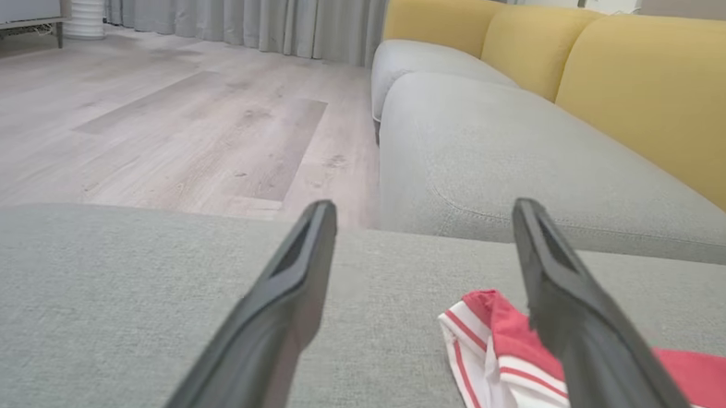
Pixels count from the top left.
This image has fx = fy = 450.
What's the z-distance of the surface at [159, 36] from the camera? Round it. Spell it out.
three hundred thirty centimetres
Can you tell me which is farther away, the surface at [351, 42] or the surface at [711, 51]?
the surface at [351, 42]
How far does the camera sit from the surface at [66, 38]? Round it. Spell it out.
two hundred seventy-six centimetres
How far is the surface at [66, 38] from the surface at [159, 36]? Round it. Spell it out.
sixty-five centimetres
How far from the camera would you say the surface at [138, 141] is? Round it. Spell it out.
one hundred fifty-two centimetres
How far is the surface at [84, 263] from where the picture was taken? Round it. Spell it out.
thirty-three centimetres
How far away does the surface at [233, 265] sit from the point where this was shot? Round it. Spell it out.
thirty-five centimetres
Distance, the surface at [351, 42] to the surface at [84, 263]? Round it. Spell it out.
three hundred forty-one centimetres
